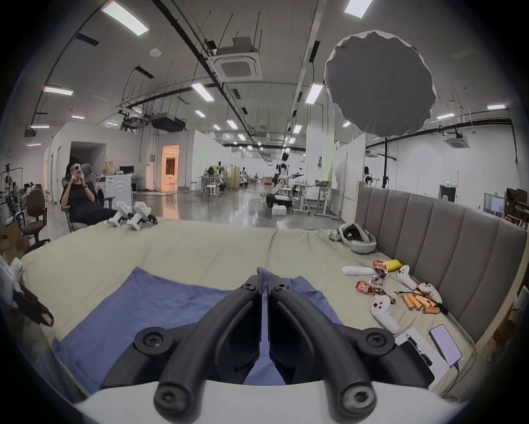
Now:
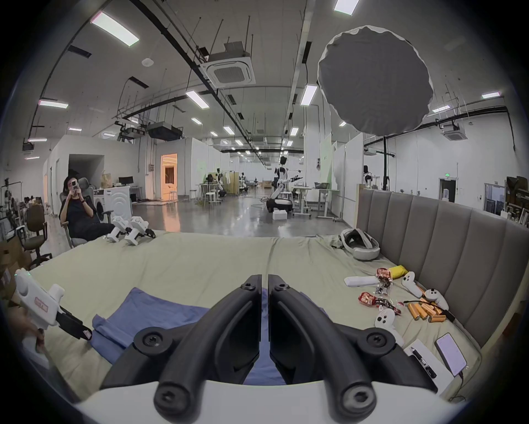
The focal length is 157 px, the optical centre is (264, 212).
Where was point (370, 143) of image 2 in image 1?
[372, 145]
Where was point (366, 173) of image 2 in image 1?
[367, 174]
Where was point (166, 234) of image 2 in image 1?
[168, 220]
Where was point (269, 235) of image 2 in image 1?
[269, 227]
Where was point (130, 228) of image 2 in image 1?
[132, 214]
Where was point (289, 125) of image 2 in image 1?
[293, 122]
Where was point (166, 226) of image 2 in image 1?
[165, 216]
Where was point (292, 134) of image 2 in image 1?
[295, 132]
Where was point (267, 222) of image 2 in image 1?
[266, 217]
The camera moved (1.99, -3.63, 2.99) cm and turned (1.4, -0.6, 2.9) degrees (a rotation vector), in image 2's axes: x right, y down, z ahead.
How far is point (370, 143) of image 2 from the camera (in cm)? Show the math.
Same point in image 1: (372, 145)
Lens distortion: too large to triangulate
Estimated depth ~ 740.6 cm
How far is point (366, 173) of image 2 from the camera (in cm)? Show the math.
Same point in image 1: (367, 174)
Lens distortion: too large to triangulate
Estimated depth ~ 418.6 cm
